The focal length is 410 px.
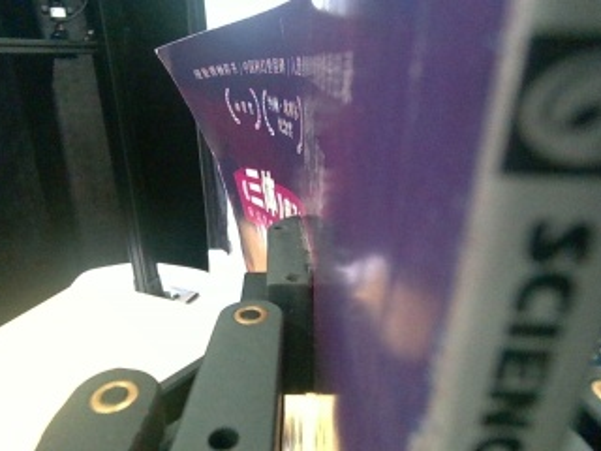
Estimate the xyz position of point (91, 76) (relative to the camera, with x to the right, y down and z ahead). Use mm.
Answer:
(-730, -520, 1383)

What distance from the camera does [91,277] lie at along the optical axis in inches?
62.33

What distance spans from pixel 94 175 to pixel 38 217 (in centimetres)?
26.0

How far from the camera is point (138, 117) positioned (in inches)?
57.86

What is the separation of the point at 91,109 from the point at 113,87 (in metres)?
0.129

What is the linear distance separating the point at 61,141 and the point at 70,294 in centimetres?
91.4

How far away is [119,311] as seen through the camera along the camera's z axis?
62.5 centimetres

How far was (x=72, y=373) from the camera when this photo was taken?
50.0 centimetres

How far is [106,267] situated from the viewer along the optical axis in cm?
162.7

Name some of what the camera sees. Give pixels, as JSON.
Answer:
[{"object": "purple paperback book", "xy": [414, 233]}]

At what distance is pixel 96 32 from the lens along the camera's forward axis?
4.329ft

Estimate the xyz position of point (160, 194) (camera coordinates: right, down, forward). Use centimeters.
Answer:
(-55.1, -12.2, 157.9)

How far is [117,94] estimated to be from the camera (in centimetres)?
139.2

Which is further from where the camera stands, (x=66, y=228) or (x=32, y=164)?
(x=66, y=228)

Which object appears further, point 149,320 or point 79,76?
point 79,76

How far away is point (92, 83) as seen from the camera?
1.395 metres

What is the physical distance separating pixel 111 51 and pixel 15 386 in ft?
3.936
